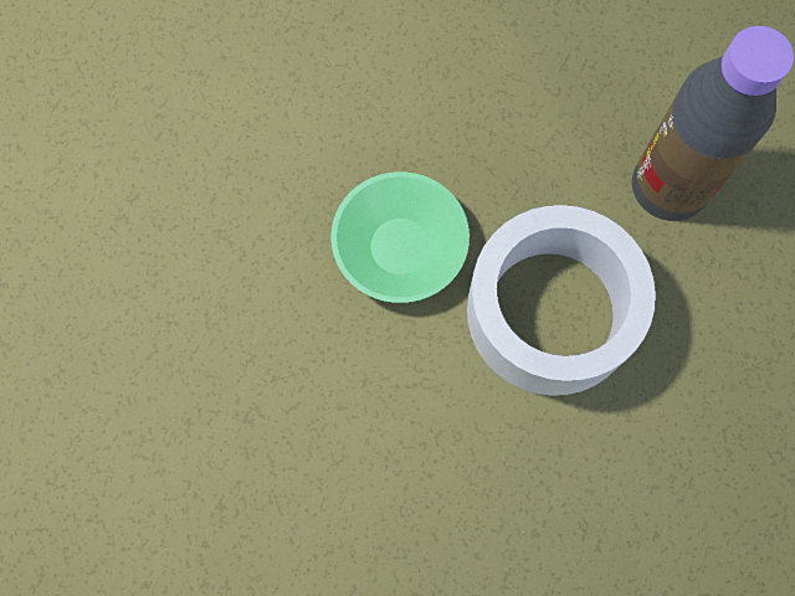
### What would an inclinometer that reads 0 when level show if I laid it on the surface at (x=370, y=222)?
43 deg

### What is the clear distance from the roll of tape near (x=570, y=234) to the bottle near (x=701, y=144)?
1.6 in

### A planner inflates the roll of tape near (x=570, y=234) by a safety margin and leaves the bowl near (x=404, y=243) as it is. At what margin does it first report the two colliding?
0.3 in

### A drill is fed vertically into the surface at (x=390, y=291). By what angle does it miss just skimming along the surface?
48 deg

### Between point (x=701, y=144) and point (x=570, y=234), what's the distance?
3.6 in

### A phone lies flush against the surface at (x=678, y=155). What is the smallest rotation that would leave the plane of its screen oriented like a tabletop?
90 deg

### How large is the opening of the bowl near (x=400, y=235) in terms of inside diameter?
3.0 in

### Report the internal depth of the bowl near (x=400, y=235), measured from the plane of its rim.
0.8 in

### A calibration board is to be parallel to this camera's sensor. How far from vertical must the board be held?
74 deg

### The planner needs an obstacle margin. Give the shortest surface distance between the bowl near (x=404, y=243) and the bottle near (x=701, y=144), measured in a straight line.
4.4 in

